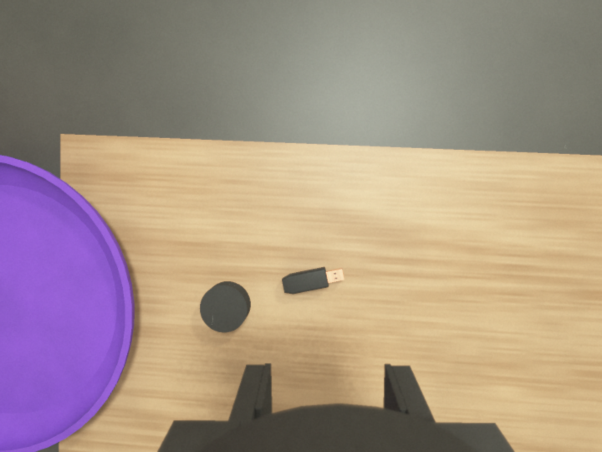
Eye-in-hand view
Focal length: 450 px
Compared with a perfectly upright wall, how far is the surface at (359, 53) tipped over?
about 90°

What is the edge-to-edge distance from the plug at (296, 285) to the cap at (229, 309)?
about 1.1 inches

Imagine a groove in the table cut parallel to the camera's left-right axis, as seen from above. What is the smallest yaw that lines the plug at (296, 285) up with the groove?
about 12°

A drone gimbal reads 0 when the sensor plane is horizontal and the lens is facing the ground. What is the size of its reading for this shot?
about 6°

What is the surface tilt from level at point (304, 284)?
about 0°

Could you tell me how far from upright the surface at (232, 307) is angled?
about 90°

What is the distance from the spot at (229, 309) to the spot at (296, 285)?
about 2.0 inches

